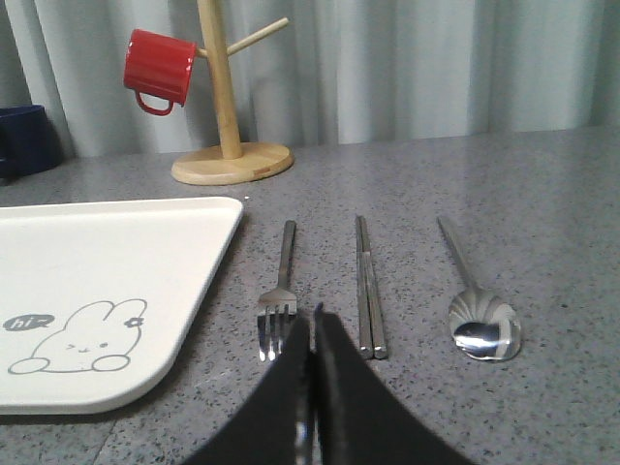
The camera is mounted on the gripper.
How far away from the viewer does the handle located at (289, 227) sit? I need it in centimetres. Number only.
41.0
quick check: the tray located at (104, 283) left or right of the tool tip
left
What advance is still needed to bring the fingertips level with the tray? I need it in centimetres. Number only.
21.0
How far does the TCP still need to travel forward to reach the level of the fork? I need it in centimetres. Number only.
15.0
What's the lateral misalignment of the fork relative to the jaws? I need it in centimetres. Number only. Use signs: + is left.
+2.1
